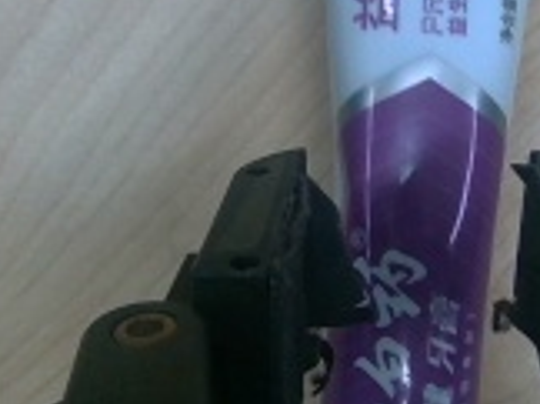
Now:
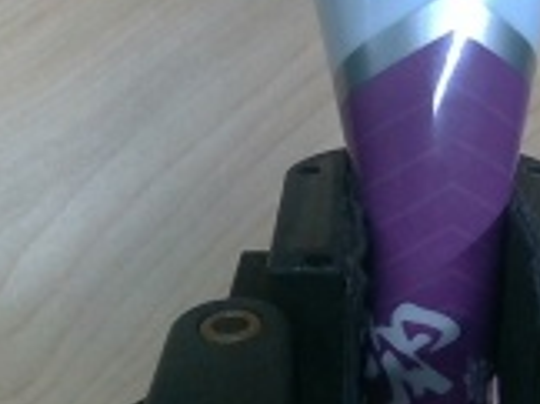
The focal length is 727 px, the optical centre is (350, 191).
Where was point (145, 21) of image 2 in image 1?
out of view
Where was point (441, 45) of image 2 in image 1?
moved
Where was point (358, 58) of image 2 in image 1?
moved
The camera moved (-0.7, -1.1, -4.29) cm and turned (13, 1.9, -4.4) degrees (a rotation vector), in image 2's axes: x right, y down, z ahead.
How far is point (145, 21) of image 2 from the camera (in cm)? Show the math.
Match in image 1: out of view, so can't triangulate
Depth by eye: about 20.3 cm
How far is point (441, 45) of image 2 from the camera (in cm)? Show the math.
Match in image 1: it moved, so can't triangulate
Depth by eye: about 8.2 cm
